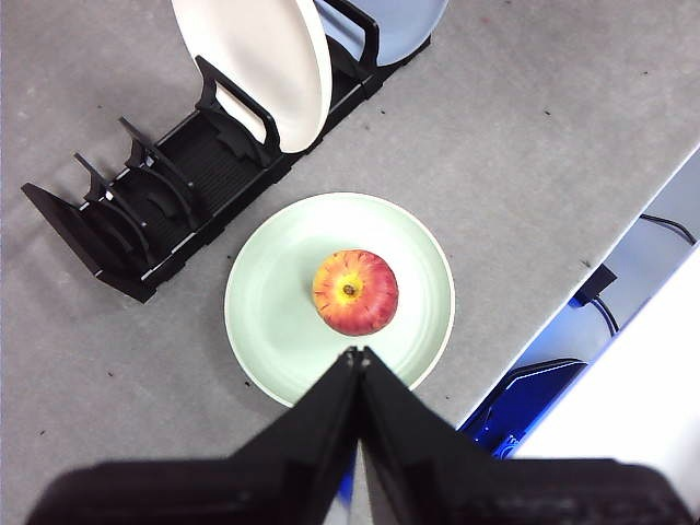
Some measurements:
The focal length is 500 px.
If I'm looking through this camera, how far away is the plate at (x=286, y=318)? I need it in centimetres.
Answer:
45 centimetres.
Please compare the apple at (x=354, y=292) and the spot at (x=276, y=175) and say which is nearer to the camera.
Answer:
The apple at (x=354, y=292).
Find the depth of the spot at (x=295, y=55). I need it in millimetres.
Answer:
414 millimetres.
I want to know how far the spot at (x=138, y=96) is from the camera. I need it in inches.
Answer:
22 inches.
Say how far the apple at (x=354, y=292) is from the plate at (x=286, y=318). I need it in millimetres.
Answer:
100 millimetres.
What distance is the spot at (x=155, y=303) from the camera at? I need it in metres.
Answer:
0.47 metres.
